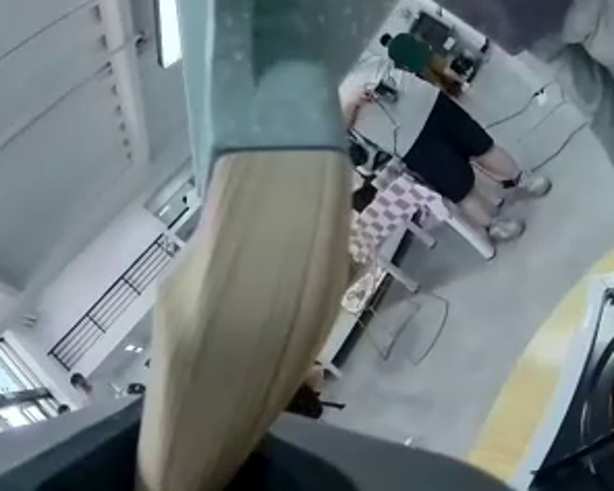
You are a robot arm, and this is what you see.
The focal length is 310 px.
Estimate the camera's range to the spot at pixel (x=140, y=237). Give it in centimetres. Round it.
505 cm.
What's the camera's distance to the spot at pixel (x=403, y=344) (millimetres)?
2487 mm.
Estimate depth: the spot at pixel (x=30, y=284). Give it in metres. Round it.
2.23 m.
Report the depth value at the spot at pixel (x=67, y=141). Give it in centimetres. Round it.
189 cm.
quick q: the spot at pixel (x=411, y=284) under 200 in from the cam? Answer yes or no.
Yes.
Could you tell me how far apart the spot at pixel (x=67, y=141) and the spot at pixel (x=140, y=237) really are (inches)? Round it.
135 in.
